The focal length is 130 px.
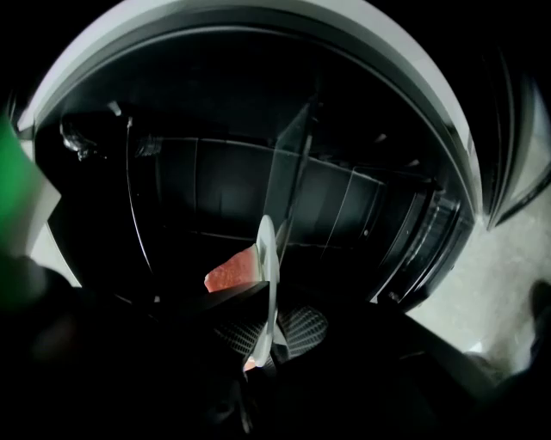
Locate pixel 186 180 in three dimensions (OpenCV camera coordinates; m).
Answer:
(-0.242, -0.105, 0.300)

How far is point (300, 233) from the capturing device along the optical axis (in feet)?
1.297

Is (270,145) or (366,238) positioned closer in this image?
(270,145)

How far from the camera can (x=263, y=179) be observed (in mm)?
328

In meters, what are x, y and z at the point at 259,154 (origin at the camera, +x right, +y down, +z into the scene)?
(-0.042, -0.161, 0.301)

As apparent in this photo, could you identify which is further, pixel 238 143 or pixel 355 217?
pixel 355 217

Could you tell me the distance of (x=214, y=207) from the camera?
13.51 inches

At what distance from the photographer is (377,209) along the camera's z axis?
374 mm

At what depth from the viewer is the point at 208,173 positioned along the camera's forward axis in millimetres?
304

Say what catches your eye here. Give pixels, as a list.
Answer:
- wire shelf (344, 202)

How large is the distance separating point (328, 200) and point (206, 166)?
34.7cm

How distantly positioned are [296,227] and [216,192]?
248 millimetres

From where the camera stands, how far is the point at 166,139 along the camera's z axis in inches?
9.75

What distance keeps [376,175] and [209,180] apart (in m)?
0.492

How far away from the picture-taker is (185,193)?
0.314 meters

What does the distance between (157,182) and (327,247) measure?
57.6cm

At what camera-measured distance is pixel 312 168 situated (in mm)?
318
